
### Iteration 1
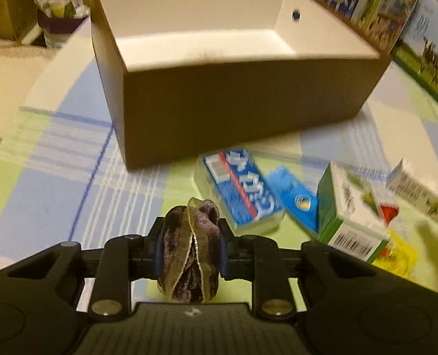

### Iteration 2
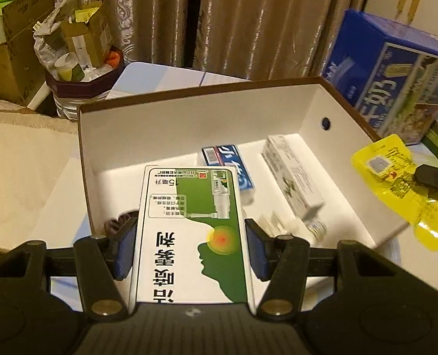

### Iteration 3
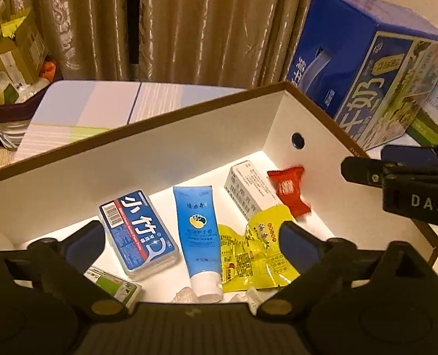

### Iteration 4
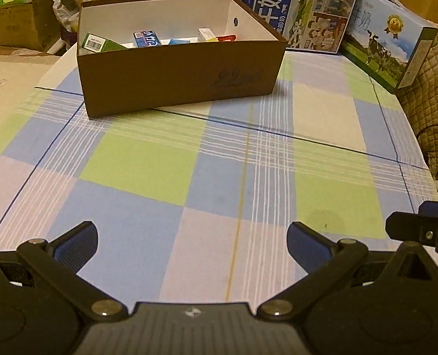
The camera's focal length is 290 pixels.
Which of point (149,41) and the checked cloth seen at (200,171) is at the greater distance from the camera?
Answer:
Point (149,41)
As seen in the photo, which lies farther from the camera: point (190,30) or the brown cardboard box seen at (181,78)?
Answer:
Point (190,30)
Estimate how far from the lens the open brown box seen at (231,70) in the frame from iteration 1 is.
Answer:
About 21.3 cm
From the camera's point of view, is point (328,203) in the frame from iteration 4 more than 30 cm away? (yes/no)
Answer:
Yes
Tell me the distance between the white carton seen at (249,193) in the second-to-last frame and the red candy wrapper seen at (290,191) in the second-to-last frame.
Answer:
About 5.9 cm
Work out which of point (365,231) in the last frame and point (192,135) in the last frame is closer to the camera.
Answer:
Point (365,231) in the last frame
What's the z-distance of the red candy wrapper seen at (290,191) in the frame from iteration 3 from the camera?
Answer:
About 33.1 cm
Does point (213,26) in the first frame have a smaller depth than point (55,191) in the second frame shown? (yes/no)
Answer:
No
